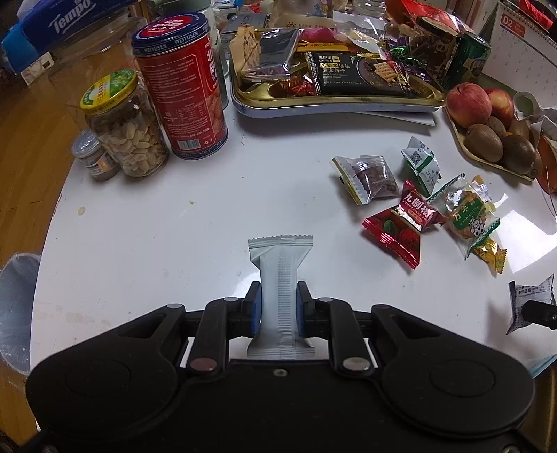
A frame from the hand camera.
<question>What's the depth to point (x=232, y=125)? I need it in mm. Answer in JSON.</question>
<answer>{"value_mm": 319}</answer>
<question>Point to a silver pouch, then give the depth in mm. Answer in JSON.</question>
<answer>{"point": [272, 56], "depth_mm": 267}</answer>
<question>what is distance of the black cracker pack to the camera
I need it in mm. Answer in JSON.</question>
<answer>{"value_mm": 261}</answer>
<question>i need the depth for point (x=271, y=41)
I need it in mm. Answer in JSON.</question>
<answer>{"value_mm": 287}</answer>
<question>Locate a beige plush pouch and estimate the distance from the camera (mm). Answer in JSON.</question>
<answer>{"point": null, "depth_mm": null}</answer>
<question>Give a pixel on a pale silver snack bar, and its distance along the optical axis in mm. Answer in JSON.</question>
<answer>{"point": [280, 285], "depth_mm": 144}</answer>
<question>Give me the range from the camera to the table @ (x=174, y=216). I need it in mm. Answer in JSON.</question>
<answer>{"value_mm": 259}</answer>
